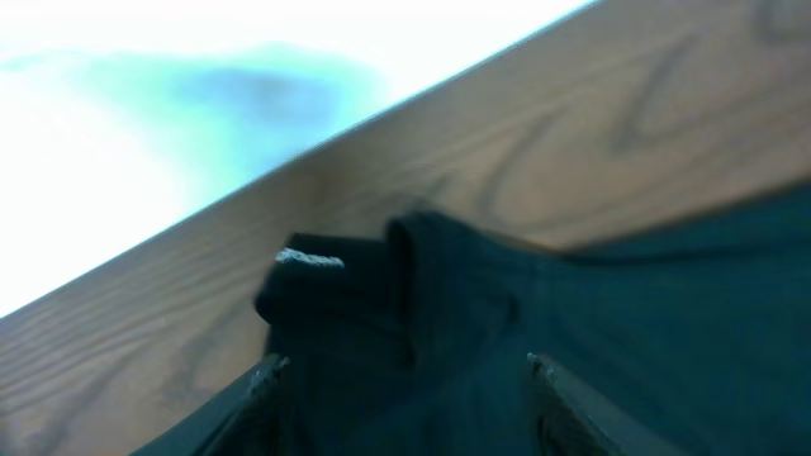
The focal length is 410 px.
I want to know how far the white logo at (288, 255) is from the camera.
roughly 9.3 in
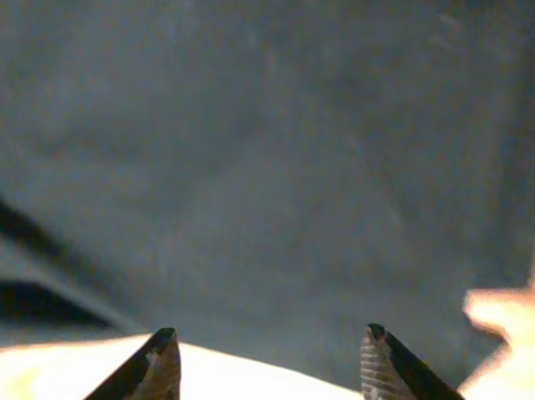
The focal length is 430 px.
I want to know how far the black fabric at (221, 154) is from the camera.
roughly 8.5 in
